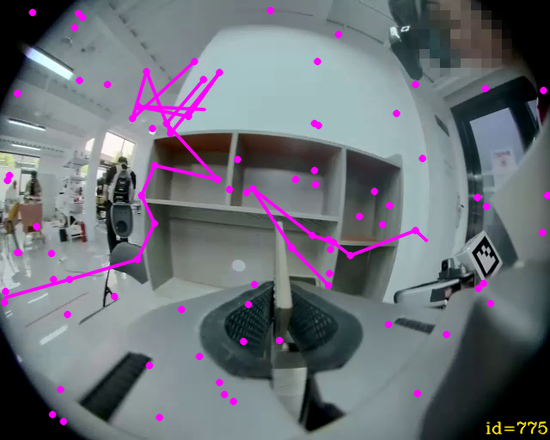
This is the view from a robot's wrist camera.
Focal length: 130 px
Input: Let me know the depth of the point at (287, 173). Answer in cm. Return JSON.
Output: {"value_cm": 42.0}
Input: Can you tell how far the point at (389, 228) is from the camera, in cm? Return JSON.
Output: {"value_cm": 37.5}
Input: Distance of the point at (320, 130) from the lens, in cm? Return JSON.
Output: {"value_cm": 41.9}
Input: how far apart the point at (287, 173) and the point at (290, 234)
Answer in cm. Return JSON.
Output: {"value_cm": 20.9}
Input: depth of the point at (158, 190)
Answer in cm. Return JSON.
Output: {"value_cm": 34.1}
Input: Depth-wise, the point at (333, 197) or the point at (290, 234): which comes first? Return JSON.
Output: {"value": "point at (333, 197)"}
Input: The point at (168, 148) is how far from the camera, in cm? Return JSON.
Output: {"value_cm": 33.5}
